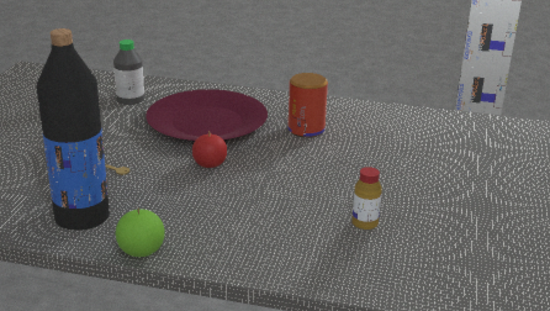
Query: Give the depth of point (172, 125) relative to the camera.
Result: It's about 5.0 ft away.
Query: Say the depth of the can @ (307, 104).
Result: About 4.8 ft from the camera.
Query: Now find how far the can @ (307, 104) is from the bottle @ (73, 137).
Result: About 1.6 ft apart.
